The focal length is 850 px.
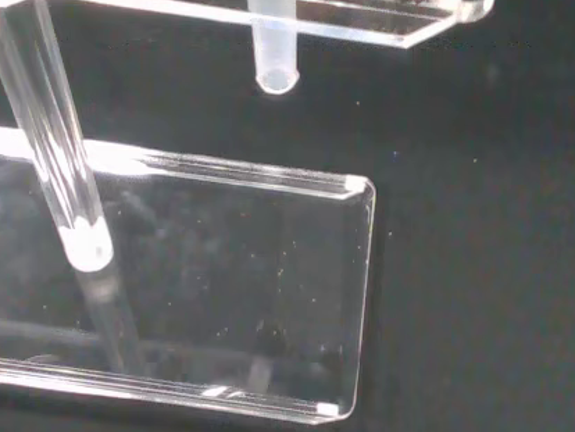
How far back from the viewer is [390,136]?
34.5cm

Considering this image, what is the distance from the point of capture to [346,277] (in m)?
0.307

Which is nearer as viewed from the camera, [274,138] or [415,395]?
[415,395]

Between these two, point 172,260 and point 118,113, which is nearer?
point 172,260

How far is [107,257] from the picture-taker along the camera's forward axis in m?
0.301

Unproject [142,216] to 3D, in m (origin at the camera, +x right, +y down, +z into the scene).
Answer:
(-0.054, 0.000, 0.315)

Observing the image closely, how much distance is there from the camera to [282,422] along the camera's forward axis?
11.02 inches

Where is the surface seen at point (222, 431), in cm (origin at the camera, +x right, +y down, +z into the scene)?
(-2.1, 7.1, 27.8)

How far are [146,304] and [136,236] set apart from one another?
0.028 m

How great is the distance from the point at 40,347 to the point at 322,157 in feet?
0.425

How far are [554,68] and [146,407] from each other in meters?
0.222

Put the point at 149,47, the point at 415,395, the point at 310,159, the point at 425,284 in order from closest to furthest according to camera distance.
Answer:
the point at 415,395
the point at 425,284
the point at 310,159
the point at 149,47

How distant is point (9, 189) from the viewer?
31.8cm

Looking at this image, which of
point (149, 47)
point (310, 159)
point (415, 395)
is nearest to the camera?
point (415, 395)

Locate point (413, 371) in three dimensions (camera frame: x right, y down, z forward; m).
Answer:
(0.043, 0.054, 0.292)

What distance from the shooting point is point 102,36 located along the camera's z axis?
14.38 inches

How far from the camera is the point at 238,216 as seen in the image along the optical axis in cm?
31.8

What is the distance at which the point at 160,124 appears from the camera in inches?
13.48

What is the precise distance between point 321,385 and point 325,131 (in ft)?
0.359

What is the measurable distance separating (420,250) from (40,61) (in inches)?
6.37

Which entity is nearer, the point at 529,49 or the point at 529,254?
the point at 529,254

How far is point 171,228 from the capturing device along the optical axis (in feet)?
1.028

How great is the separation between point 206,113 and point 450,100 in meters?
0.101
